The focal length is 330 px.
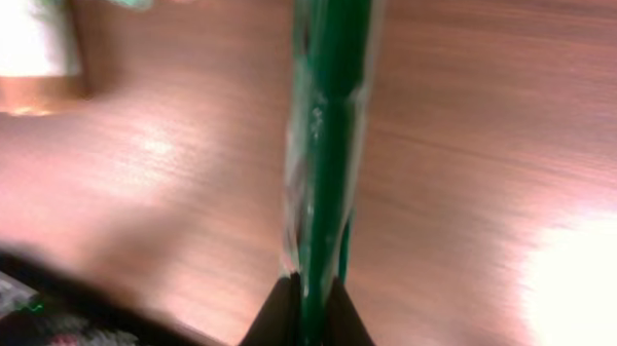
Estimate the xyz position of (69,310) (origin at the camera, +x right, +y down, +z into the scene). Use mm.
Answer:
(-261, 150, 358)

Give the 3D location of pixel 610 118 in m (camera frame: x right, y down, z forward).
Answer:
(0.127, -0.023, 0.141)

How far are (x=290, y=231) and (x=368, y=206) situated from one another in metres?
0.060

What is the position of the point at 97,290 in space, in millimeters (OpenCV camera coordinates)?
(-234, 130, 364)

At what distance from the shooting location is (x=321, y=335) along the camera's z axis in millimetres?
72

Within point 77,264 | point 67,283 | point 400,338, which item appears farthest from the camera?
point 67,283

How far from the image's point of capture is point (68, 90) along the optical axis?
0.245 meters

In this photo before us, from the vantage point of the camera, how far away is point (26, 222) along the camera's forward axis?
372mm

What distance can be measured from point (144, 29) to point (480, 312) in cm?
27.4

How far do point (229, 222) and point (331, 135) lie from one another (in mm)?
112

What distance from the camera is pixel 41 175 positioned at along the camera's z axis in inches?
12.79

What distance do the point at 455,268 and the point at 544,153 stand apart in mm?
78

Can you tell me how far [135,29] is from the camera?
0.218 meters

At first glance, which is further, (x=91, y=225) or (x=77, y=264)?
(x=77, y=264)

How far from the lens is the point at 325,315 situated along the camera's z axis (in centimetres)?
7.3

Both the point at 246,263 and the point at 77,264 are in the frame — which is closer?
the point at 246,263

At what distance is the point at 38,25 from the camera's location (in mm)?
224

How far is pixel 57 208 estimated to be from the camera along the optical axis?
1.103 ft

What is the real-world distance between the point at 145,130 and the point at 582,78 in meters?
0.261

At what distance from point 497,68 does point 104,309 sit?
17.18 inches

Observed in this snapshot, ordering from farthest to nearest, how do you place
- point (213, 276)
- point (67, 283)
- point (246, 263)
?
point (67, 283) → point (213, 276) → point (246, 263)

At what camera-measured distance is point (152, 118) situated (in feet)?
0.789

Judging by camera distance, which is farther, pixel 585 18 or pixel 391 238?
pixel 391 238
